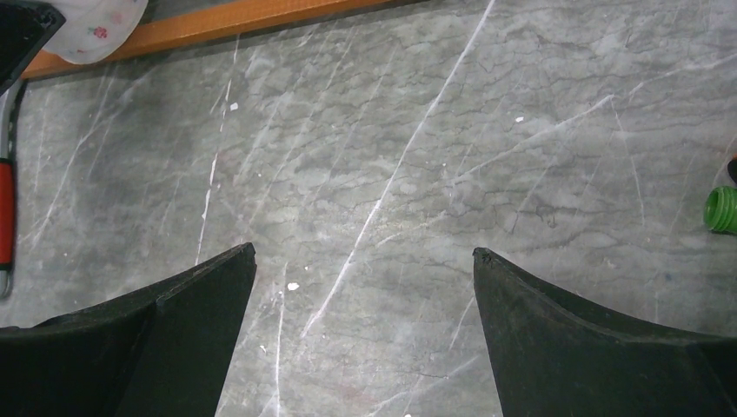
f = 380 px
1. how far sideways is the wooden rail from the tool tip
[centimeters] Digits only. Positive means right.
-14.8
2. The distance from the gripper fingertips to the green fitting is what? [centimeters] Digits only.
15.5
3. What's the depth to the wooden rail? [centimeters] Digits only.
28.1
